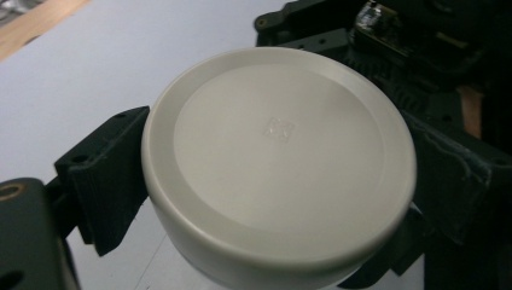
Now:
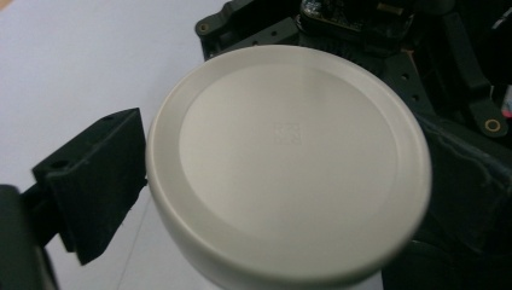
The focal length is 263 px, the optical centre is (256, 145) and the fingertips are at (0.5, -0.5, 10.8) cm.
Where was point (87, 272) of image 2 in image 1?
[105, 263]
